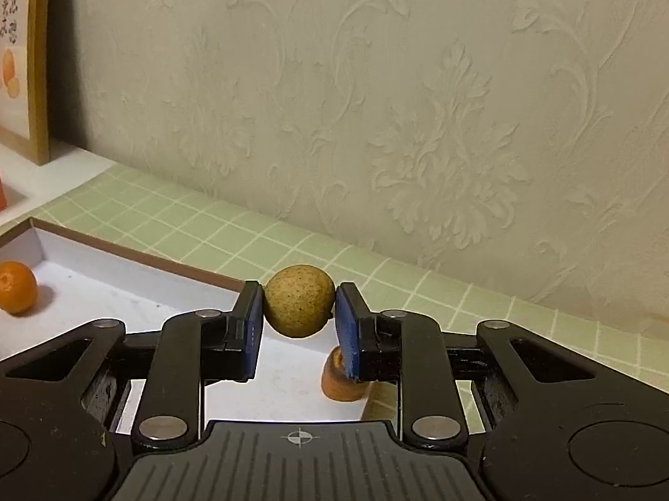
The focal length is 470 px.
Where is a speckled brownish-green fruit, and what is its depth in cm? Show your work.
Location: (298, 292)
Endpoints: (298, 264), (298, 337)
Apparent span = 337 - 264 = 73 px
Physical span ≈ 2.2 cm
Depth = focal length · physical span / apparent span = 470 · 2.2 / 73 = 14.2 cm
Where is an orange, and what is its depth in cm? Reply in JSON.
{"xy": [11, 284], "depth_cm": 31.6}
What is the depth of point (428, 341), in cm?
8.5
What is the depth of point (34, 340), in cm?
30.3
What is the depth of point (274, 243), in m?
0.422
